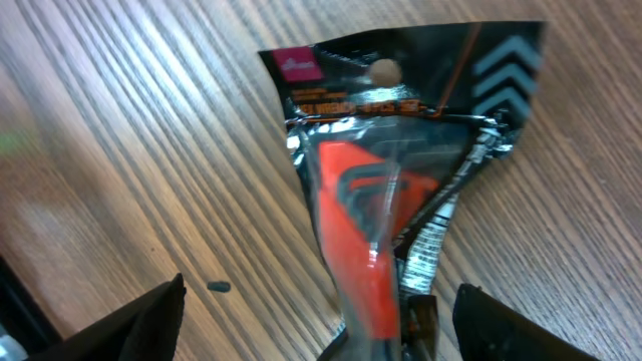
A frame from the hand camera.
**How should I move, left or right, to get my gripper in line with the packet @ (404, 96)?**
right

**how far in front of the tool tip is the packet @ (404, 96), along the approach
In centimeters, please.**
2.0 cm

